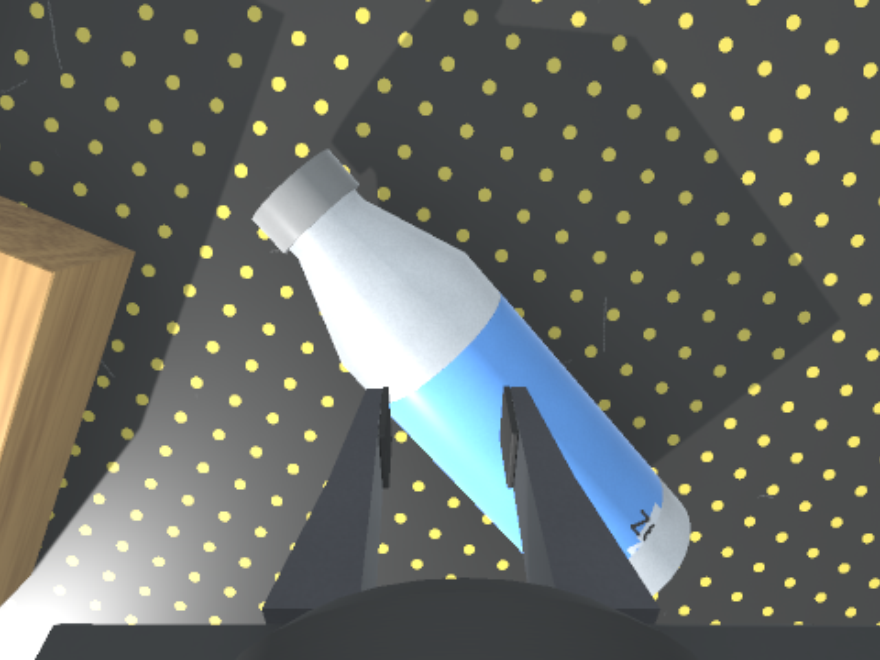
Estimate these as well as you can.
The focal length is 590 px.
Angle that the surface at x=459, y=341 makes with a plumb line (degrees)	70
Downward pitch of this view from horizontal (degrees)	76
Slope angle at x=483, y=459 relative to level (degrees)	21
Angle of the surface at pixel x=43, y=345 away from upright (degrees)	1
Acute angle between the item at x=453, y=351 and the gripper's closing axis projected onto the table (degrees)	50
